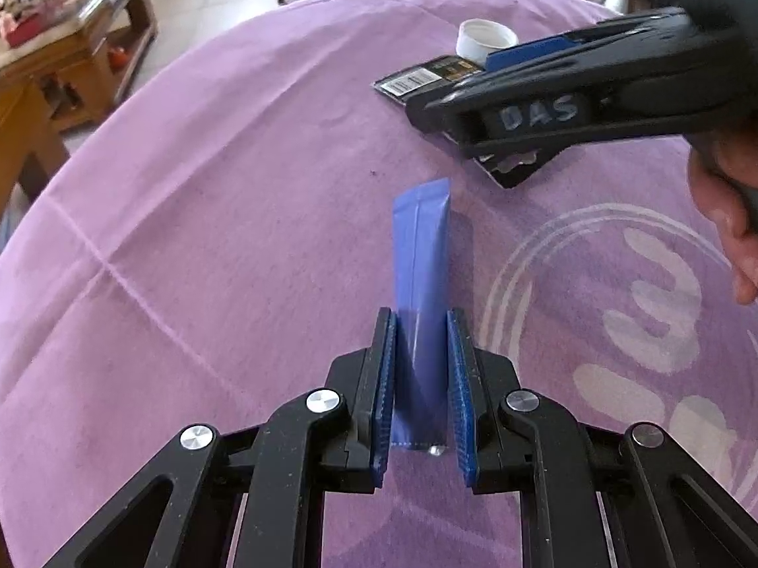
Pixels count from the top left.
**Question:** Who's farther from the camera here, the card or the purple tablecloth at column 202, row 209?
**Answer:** the card

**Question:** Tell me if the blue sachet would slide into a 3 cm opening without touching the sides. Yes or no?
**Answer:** yes

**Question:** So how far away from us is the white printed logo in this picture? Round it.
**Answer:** around 15 cm

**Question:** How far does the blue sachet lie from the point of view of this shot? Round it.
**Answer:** around 14 cm

